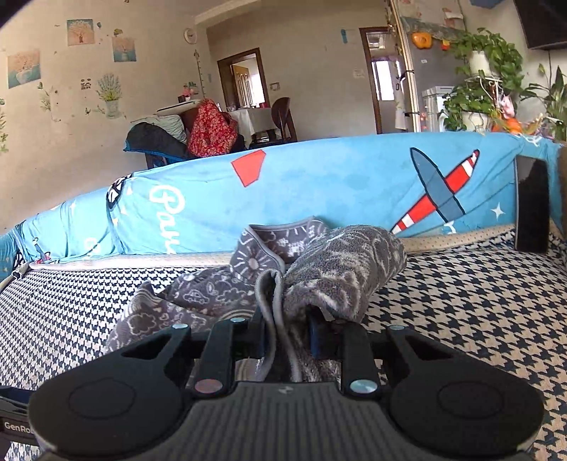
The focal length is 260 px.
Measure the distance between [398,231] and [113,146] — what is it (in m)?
2.334

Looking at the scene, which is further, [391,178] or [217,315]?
[391,178]

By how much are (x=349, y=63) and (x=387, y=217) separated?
161.67 inches

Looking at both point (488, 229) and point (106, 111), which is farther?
point (106, 111)

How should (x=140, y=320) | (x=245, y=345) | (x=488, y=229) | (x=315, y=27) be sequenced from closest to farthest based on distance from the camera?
(x=245, y=345) < (x=140, y=320) < (x=488, y=229) < (x=315, y=27)

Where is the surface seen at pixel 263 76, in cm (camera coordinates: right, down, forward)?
(-36.6, -281.7, 372.3)

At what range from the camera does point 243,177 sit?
419 millimetres

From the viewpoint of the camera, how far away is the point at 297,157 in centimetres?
39.6

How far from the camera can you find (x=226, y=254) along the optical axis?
17.13 inches

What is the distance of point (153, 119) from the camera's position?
1745 millimetres

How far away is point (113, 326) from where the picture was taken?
1.078ft

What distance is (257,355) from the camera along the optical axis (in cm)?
8.9

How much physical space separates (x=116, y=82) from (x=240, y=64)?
9.233 feet

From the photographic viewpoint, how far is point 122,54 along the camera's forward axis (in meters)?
1.658

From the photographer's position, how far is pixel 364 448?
0.122 feet

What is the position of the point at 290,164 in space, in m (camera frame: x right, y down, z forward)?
(0.009, -0.128, 0.399)

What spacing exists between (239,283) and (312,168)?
0.666ft
